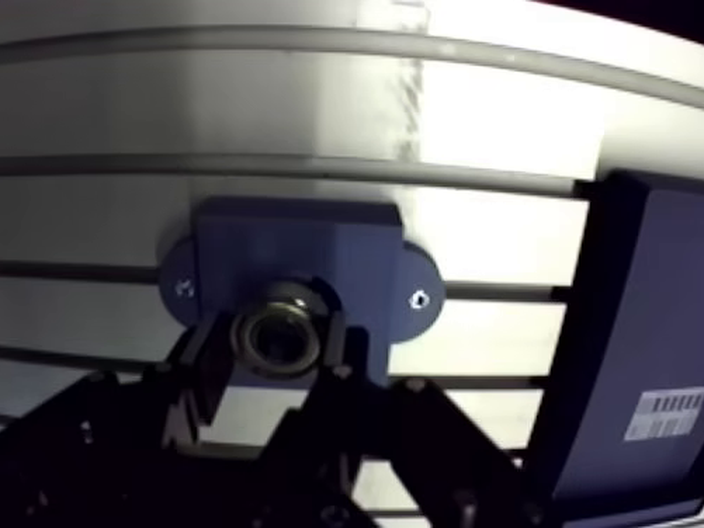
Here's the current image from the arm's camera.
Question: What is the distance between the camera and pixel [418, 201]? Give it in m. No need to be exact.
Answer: about 0.21 m

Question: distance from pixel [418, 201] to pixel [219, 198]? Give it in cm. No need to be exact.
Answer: about 8 cm

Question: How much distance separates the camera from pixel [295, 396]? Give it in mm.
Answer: about 251 mm

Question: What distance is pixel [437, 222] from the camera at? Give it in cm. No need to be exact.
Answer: about 22 cm

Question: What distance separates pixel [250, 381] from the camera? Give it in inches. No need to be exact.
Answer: about 9 in

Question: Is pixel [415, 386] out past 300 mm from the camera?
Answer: no

